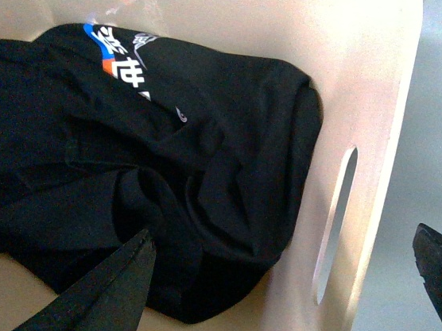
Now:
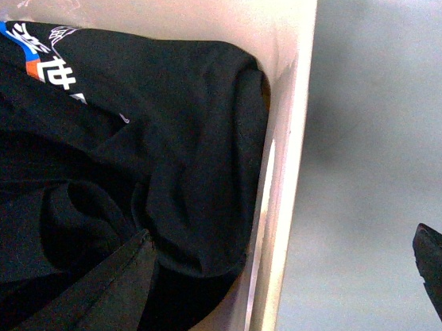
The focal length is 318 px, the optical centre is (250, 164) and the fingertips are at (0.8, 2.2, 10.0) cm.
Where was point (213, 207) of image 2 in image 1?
[268, 202]
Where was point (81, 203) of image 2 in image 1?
[143, 187]
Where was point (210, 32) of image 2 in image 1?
[273, 52]
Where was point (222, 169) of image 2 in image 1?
[277, 170]
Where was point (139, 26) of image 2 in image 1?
[212, 39]
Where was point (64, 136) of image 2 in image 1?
[131, 127]
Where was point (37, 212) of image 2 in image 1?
[110, 190]
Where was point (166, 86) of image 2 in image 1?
[232, 93]
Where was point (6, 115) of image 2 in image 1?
[82, 105]
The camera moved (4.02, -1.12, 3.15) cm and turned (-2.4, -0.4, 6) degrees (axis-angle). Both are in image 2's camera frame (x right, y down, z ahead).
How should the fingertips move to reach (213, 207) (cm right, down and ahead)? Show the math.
Match in image 1: (268, 202)
Lens distortion: small
Without the rotation = (268, 202) rotated by (2.4, 0.4, -6) degrees = (273, 186)
Disparity in x = 273 - 213 = 60 px
Pixels from centre = 273 - 250 = 23 px
Depth = (focal length · move right - pixels from centre · move ahead) / disparity = (318 · 4.02 - 23 · 3.15) / 60 = (1278.36 - 72.45) / 60 = 1205.91 / 60 = 20.1 cm
Right of the camera = (x - centre x) · depth / focal length = (213 - 250) · 20.1 / 318 = -2.3 cm
Down from the camera = (y - centre y) · depth / focal length = (207 - 164) · 20.1 / 318 = 2.7 cm
From the fingertips = (right, down, depth) - fingertips = (-2.3, 2.7, 20.1) - (0.8, 2.2, 10.0) = (-3.1, 0.5, 10.1) cm
Between the fingers? no
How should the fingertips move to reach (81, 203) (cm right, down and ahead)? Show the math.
Match in image 1: (143, 187)
Lens distortion: small
Without the rotation = (143, 187) rotated by (2.4, 0.4, -6) degrees = (148, 185)
Disparity in x = 148 - 81 = 67 px
Pixels from centre = 148 - 250 = -102 px
Depth = (focal length · move right - pixels from centre · move ahead) / disparity = (318 · 4.02 - (-102) · 3.15) / 67 = (1278.36 - (-321.3)) / 67 = 1599.66 / 67 = 23.9 cm
Right of the camera ≈ -12.9 cm
Down from the camera ≈ 3.0 cm
From the fingertips = (right, down, depth) - fingertips = (-12.9, 3.0, 23.9) - (0.8, 2.2, 10.0) = (-13.7, 0.8, 13.9) cm
Between the fingers? no
